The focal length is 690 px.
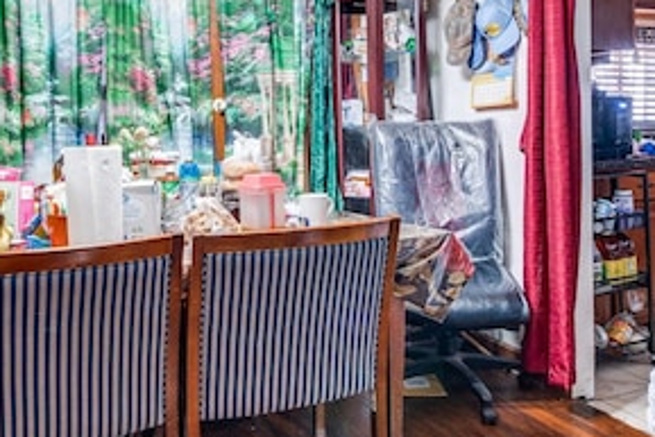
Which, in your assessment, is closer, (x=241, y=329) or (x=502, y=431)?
(x=241, y=329)

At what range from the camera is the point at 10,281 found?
1.38 m

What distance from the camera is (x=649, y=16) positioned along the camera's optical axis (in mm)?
4106

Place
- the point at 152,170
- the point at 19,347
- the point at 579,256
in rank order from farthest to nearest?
the point at 579,256 > the point at 152,170 > the point at 19,347

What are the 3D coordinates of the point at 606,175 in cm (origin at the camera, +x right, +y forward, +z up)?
(120, 300, 20)

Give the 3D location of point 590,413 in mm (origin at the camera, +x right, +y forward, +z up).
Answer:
(986, 2695, -722)

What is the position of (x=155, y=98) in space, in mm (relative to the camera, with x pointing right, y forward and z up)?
(-809, 3147, 569)

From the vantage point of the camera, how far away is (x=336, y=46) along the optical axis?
3492mm

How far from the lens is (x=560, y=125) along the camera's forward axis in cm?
265

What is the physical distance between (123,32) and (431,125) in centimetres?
148

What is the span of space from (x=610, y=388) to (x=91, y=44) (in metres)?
2.68

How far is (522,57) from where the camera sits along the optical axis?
294 centimetres

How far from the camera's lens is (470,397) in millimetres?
2833

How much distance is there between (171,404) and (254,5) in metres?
2.21

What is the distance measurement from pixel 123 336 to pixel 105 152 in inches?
17.8

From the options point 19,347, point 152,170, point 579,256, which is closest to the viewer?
point 19,347

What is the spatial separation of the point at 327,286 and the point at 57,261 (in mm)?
652

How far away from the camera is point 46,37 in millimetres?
2944

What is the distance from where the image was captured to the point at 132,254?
4.86 ft

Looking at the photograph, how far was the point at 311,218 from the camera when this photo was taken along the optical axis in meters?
2.01

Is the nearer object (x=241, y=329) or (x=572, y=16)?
(x=241, y=329)

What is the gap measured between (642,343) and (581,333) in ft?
1.85

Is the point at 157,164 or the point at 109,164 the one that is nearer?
the point at 109,164
